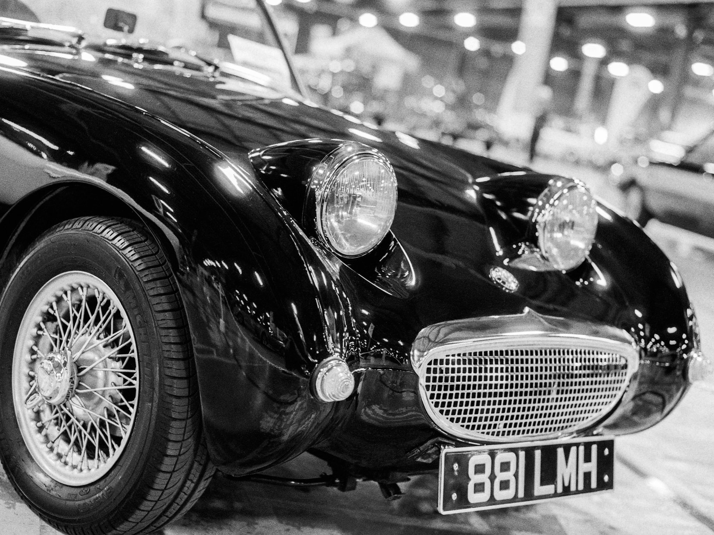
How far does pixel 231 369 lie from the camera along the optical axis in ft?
5.20

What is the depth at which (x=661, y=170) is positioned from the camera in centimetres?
1061

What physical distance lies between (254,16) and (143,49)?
105 centimetres

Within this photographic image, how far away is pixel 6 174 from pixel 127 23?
1.22 metres

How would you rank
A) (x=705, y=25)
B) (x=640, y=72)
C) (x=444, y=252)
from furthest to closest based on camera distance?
(x=705, y=25) → (x=640, y=72) → (x=444, y=252)

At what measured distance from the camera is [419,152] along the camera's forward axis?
2522 millimetres

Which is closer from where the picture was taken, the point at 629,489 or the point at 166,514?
the point at 166,514

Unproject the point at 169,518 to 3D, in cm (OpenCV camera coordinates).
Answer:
(-39, 53, 177)

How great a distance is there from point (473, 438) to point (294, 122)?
956 mm

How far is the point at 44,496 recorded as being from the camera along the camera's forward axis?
6.07 ft

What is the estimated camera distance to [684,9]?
72.9 ft

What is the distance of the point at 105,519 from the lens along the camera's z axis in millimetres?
1740

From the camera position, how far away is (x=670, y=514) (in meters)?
2.70

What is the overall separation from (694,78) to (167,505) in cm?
4206

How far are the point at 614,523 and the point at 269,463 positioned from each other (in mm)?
1357

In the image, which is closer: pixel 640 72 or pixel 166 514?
pixel 166 514

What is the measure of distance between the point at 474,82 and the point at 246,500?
138ft

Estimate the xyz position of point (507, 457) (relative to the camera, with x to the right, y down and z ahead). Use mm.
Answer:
(344, 436, 1954)

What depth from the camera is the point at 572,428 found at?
2.09m

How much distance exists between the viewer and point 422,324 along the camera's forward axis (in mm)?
1806

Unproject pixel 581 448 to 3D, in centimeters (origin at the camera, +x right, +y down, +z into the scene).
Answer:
(56, 45, 212)

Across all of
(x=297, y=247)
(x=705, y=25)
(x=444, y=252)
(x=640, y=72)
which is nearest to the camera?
(x=297, y=247)

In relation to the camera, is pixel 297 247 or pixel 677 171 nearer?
pixel 297 247
